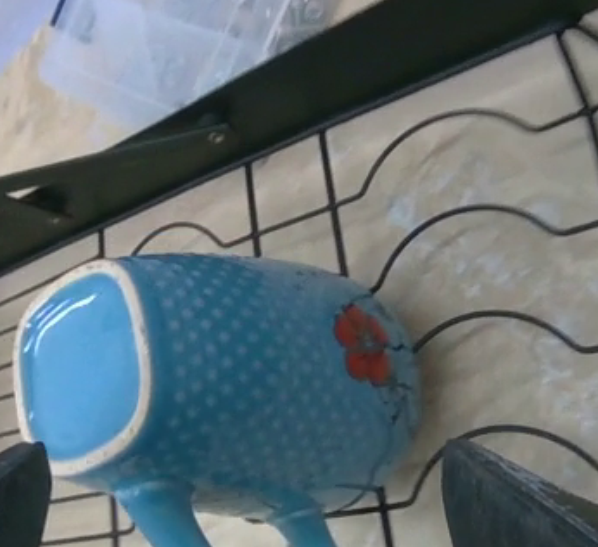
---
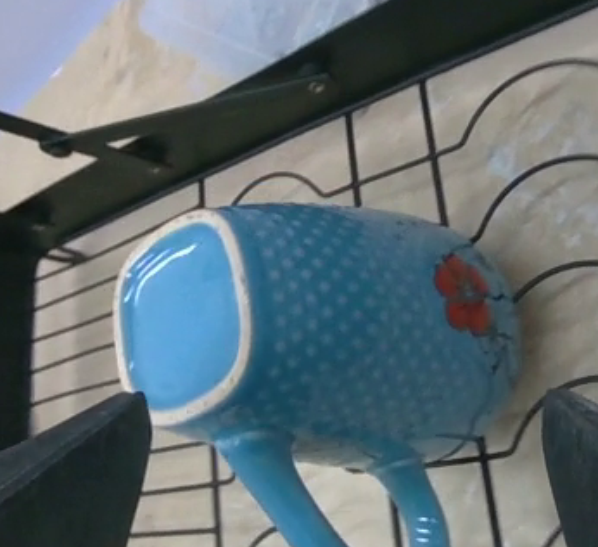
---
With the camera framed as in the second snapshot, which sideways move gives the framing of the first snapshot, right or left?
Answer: right
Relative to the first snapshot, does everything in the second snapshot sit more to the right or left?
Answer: right
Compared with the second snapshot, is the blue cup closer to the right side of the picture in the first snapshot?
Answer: no
